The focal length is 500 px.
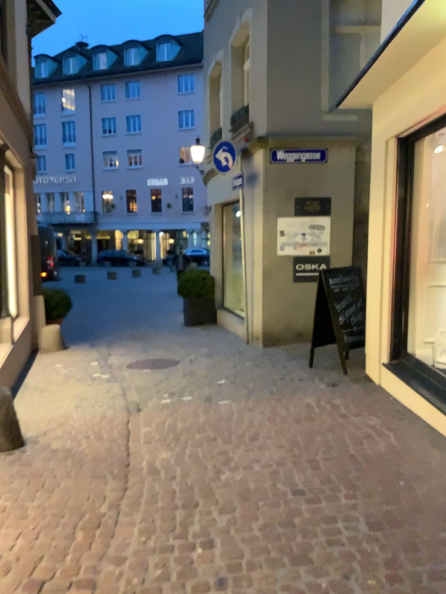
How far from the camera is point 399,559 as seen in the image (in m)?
2.23

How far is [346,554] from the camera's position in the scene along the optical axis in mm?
2277

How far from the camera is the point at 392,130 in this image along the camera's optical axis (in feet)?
14.9

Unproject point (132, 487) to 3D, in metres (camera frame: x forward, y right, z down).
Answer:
(3.08, -0.55, 1.22)

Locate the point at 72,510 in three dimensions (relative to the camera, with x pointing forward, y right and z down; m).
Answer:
(2.77, -0.83, 1.23)

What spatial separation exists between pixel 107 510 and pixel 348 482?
1.43m

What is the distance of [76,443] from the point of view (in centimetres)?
382

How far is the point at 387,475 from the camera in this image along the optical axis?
309 centimetres

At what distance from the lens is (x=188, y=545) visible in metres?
2.41

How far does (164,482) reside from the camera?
3.13m

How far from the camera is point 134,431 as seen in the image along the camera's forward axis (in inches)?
161

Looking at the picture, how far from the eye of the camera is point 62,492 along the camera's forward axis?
299 cm

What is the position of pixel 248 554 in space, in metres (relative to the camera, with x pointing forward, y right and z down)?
(2.31, 0.12, 1.23)

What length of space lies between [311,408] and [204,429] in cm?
107

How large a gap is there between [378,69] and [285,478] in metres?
3.43
